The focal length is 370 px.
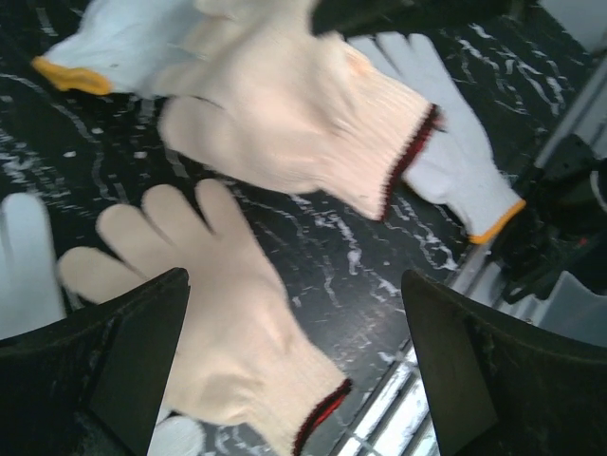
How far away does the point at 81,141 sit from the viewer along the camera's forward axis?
0.907ft

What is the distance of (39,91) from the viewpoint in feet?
0.909

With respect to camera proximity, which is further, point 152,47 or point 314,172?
point 152,47

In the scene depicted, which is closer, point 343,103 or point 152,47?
point 343,103

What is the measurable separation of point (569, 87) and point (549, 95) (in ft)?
0.128

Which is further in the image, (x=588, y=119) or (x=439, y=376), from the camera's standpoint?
(x=588, y=119)

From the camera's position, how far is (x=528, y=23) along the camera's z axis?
1.501 feet

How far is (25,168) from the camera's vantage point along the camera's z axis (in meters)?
0.261

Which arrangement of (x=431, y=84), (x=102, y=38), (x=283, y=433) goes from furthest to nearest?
(x=431, y=84), (x=102, y=38), (x=283, y=433)

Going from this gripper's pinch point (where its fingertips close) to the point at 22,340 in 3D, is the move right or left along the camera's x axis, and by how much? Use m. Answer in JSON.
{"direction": "left", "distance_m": 0.057}

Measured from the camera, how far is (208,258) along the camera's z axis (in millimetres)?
271

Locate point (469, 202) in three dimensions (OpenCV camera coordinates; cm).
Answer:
(16.2, -2.7, 34.8)

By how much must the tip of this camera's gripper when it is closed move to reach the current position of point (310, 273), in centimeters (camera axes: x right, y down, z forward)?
(1.2, 1.5, 15.1)

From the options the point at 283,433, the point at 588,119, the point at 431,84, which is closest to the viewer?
the point at 283,433

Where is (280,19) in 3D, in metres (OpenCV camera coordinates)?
(-0.008, -0.100, 0.174)

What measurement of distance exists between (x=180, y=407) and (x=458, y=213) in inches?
11.12

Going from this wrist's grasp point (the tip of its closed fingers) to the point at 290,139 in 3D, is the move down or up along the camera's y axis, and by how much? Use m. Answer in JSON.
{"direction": "up", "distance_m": 0.063}

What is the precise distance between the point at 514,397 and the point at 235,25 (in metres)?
0.193

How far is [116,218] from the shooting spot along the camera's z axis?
0.263 metres

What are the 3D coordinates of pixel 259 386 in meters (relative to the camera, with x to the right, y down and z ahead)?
(-0.025, 0.104, 0.250)

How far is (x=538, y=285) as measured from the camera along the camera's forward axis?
0.344 metres

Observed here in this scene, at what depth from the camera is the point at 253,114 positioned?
17.5cm

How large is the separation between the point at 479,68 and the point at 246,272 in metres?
0.350

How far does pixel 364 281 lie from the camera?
311 mm

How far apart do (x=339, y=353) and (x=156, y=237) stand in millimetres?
165

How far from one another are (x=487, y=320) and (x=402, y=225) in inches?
9.80

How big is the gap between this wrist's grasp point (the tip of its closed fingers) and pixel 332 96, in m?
0.084
